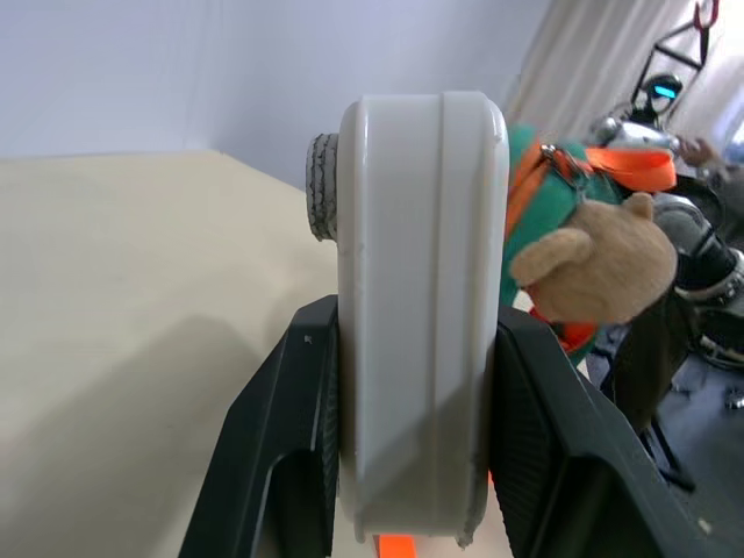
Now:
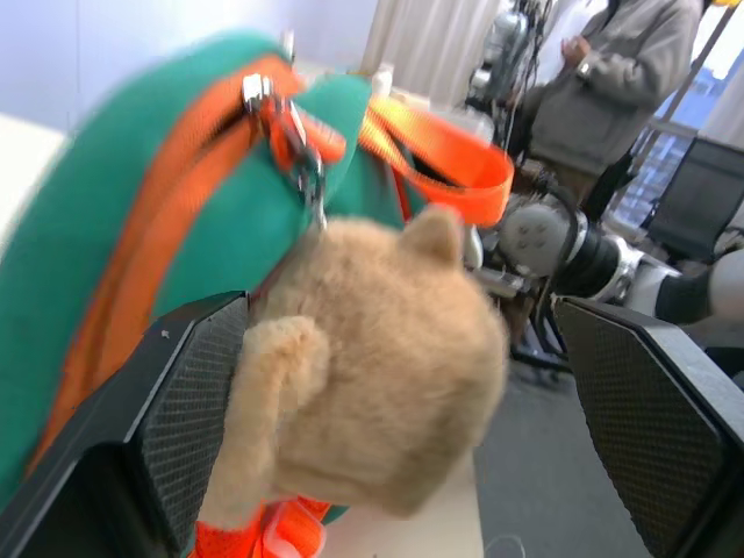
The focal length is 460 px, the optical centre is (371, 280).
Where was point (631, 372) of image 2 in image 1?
on the gripper
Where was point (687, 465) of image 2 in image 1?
on the gripper
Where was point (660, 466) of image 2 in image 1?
on the gripper
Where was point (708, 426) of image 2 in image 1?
on the gripper
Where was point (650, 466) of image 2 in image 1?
on the gripper
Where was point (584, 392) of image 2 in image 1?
on the gripper
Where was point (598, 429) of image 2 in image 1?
on the gripper
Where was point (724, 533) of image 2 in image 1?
on the gripper
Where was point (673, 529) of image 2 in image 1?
on the gripper
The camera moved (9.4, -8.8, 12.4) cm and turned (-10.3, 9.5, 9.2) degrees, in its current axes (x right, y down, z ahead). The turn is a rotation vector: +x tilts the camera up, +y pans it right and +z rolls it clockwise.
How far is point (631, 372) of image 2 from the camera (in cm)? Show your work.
In image 1: it moves with the camera, so can't triangulate
Depth by eye ≈ 7.4 cm
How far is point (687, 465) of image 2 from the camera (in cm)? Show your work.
In image 1: it moves with the camera, so can't triangulate
Depth by eye ≈ 6.1 cm
